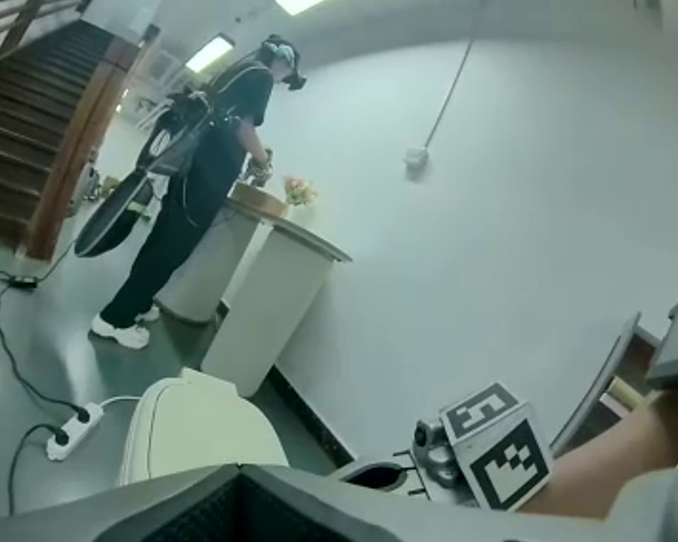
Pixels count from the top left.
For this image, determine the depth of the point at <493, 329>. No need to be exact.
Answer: 103 cm
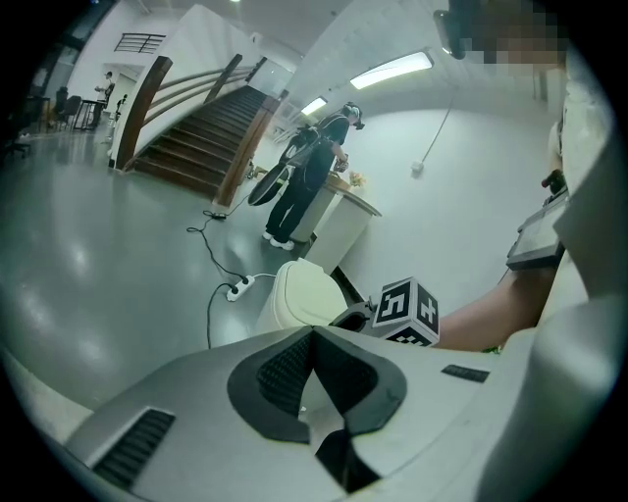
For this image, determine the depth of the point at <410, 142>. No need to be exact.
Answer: 120 cm
